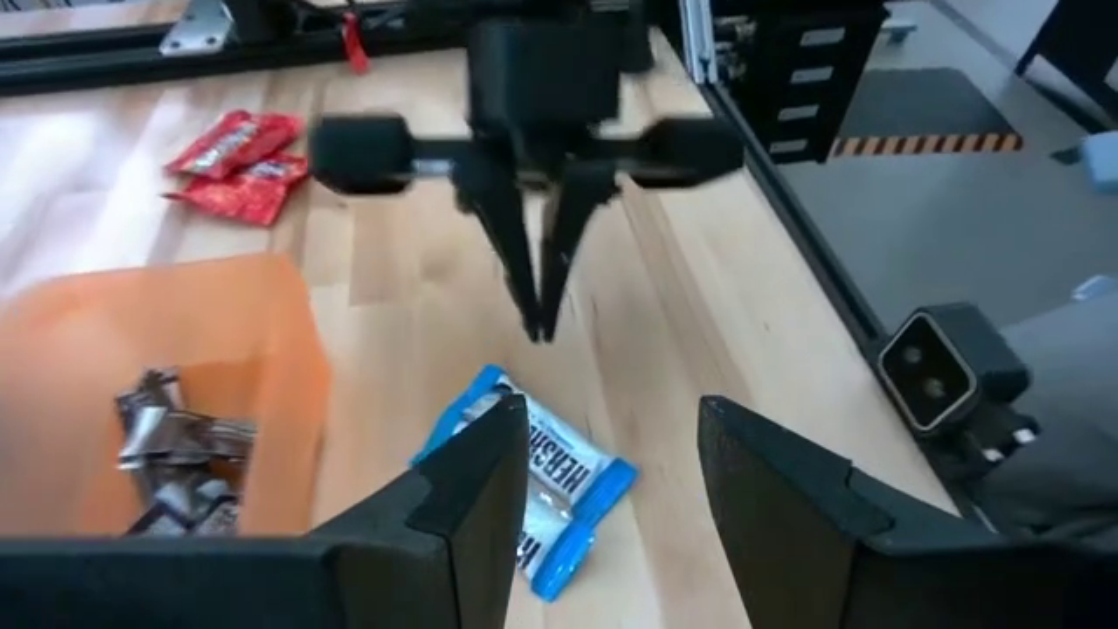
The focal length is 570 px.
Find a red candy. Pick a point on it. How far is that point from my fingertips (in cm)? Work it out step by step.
Where the fingertips would meet: pixel (616, 419), depth ~ 11.0 cm
Red candy: pixel (247, 137), depth ~ 42.1 cm
Ahead = object depth - fingertip depth = 42.1 - 11.0 = 31.1 cm
Right of the fingertips ~ -24.7 cm
Down from the fingertips ~ -15.6 cm
Straight-line distance = sqrt(ahead**2 + right**2 + down**2) = sqrt(31.1**2 + (-24.7)**2 + (-15.6)**2) = 42.7 cm
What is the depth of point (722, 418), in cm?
9.3
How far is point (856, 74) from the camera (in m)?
0.596
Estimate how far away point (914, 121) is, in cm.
179.4
